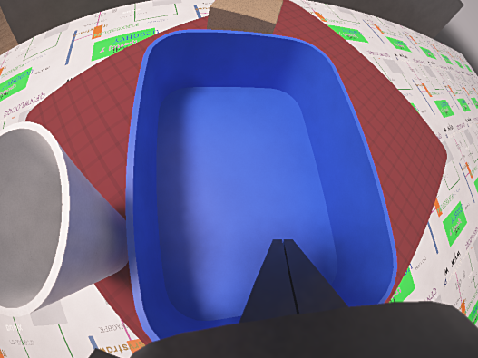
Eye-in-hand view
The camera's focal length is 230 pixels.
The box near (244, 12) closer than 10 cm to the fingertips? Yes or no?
no
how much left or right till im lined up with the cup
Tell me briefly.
It's 14.7 cm left.
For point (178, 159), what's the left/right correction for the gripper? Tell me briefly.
8.1 cm left or so.
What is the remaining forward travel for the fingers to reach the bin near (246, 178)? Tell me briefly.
I'd say 6.3 cm.
